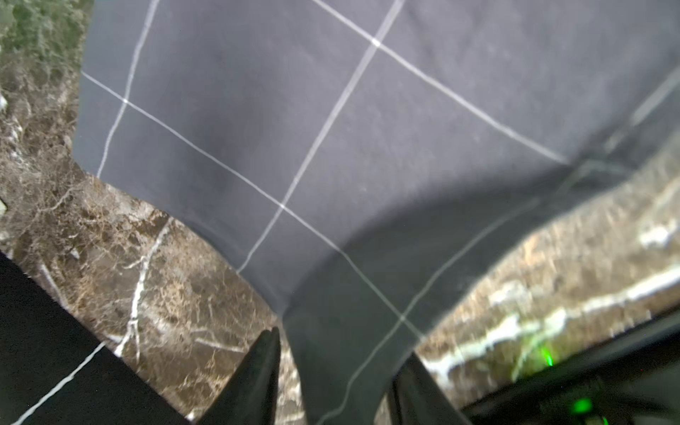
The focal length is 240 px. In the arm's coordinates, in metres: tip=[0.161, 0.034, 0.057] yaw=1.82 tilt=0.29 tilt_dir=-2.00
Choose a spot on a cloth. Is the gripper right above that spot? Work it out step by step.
Cloth: at (362, 140)
Where the gripper would land: (350, 289)
Offset right in the picture ≈ 0.005 m
Offset up in the picture ≈ 0.072 m
Picture right, in the arm's axes = (cos(yaw), sin(yaw)) = (cos(1.82), sin(1.82)) = (-0.247, 0.969)
Picture up, in the arm's axes = (-sin(yaw), cos(yaw)) = (-0.969, -0.247)
Move = offset right × picture right + offset up × picture up = 0.005 × (-0.247, 0.969) + 0.072 × (-0.969, -0.247) = (-0.071, -0.013) m
New position = tip + move = (0.161, 0.034) + (-0.071, -0.013) = (0.090, 0.021) m
Length of the move = √((-0.071)² + (-0.013)²) = 0.072 m
Lined up (within 0.02 m)? 0.072 ≥ 0.02, so no
